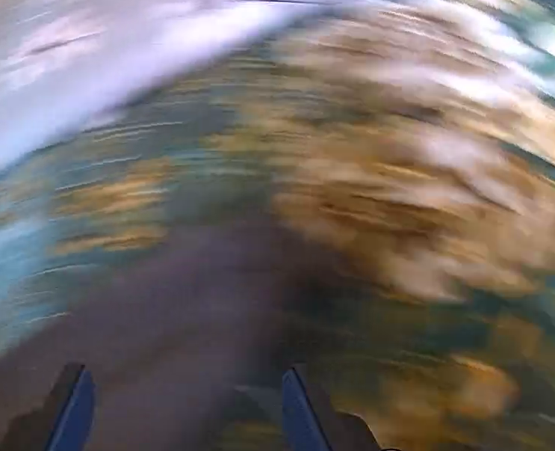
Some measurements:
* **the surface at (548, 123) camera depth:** 35.2 cm.
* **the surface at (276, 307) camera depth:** 29.4 cm.
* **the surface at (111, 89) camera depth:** 49.2 cm.
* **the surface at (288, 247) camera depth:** 32.5 cm.
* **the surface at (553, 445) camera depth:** 19.4 cm.
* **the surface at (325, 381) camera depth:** 25.3 cm.
